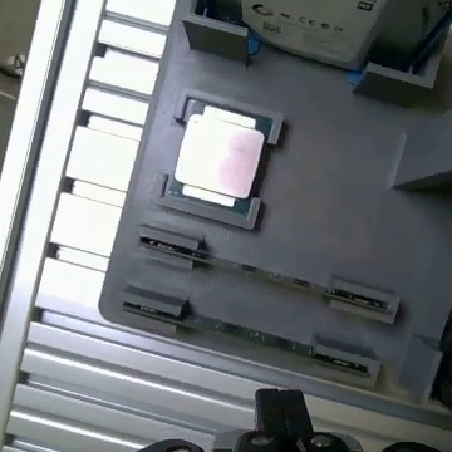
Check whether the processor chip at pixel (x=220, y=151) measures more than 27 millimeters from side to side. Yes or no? Yes.
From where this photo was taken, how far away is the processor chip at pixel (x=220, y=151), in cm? Roughly 26.5 centimeters.
